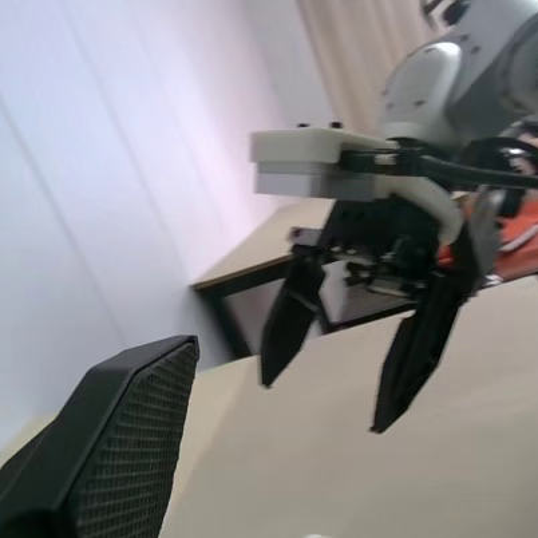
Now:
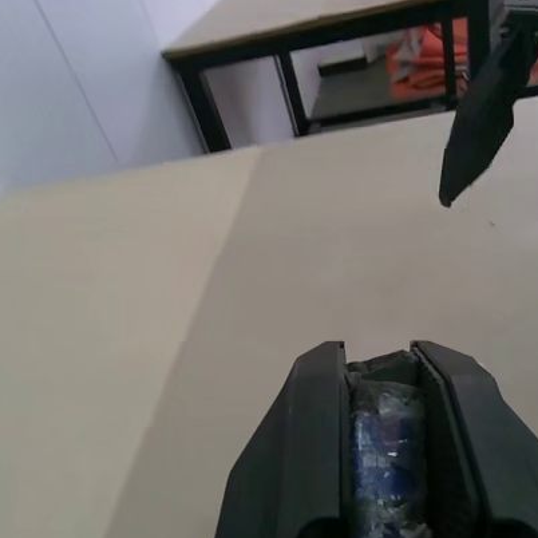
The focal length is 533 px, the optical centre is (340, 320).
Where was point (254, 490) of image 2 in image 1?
on the gripper
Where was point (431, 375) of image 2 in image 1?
on the gripper
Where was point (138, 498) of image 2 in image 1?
out of view
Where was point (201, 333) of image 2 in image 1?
[172, 536]
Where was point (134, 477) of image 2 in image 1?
out of view
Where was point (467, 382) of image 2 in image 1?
on the gripper
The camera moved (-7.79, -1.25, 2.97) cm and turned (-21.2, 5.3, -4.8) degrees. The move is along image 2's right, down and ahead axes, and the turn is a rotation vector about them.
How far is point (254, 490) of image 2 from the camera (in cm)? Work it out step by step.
Match in image 1: it moves with the camera, so can't triangulate
Estimated depth ≈ 6.3 cm
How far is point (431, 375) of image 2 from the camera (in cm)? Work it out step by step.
Match in image 1: it moves with the camera, so can't triangulate
Estimated depth ≈ 8.1 cm
